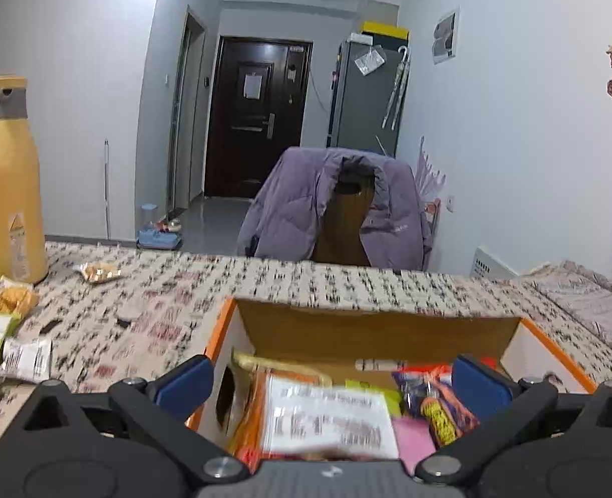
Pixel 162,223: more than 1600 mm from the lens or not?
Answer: yes
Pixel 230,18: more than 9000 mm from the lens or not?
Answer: no
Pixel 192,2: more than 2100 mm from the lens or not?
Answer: yes
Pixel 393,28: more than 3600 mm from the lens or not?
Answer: no
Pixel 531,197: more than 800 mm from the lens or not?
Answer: yes
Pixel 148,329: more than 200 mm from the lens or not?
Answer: yes
